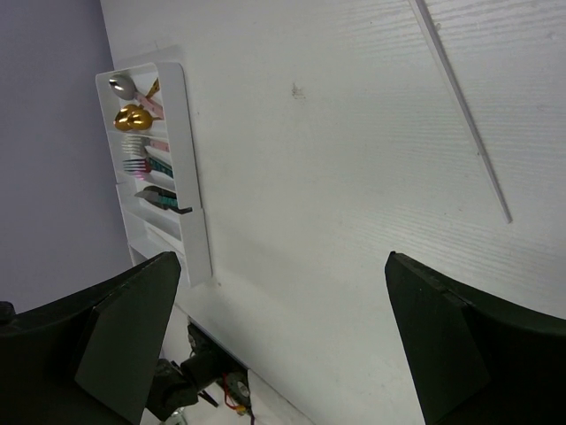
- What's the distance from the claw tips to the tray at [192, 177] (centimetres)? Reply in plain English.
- It measures 40 cm.
